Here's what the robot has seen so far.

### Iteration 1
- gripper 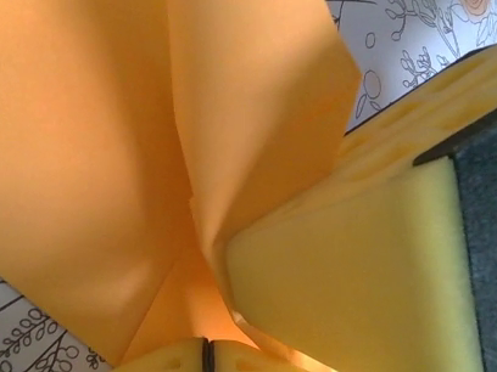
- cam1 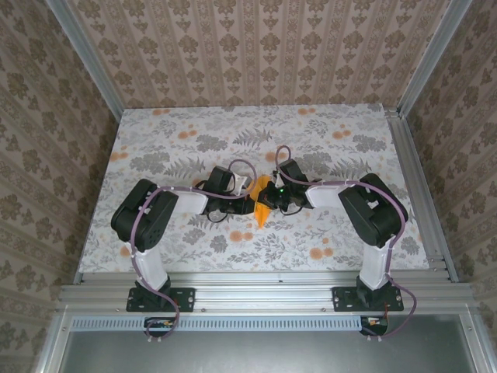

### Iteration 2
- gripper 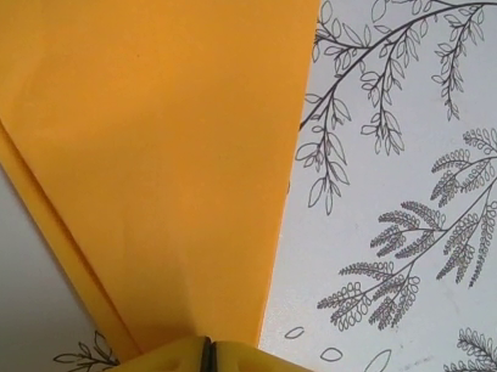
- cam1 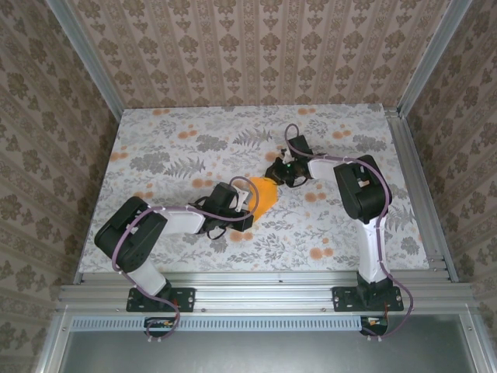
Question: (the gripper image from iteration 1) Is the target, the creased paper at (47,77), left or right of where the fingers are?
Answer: left

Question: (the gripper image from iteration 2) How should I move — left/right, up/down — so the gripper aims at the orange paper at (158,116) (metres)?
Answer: 0.010 metres left / 0.043 metres up


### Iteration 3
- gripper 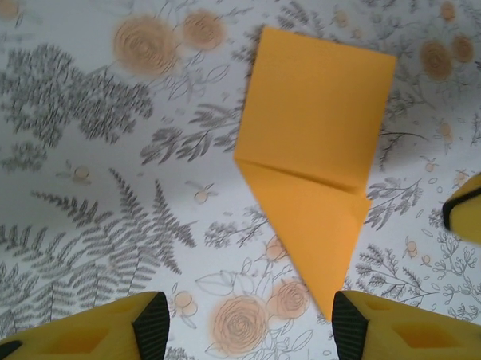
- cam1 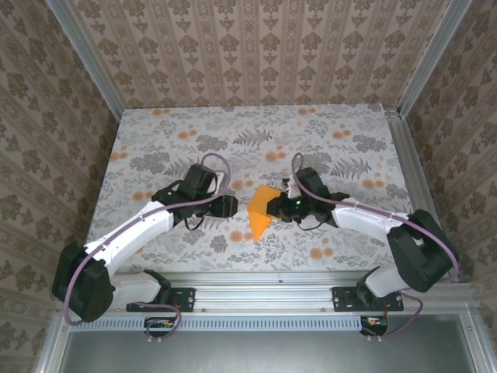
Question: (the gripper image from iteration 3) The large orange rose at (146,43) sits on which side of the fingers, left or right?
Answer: left

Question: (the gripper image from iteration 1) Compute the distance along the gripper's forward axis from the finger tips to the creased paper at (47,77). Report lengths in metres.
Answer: around 0.012 metres

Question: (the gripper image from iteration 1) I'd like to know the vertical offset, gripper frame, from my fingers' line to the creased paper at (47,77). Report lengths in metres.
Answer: 0.054 metres up

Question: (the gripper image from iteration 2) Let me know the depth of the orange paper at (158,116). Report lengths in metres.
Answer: around 0.095 metres

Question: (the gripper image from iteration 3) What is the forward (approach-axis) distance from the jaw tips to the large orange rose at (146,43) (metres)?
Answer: around 0.155 metres

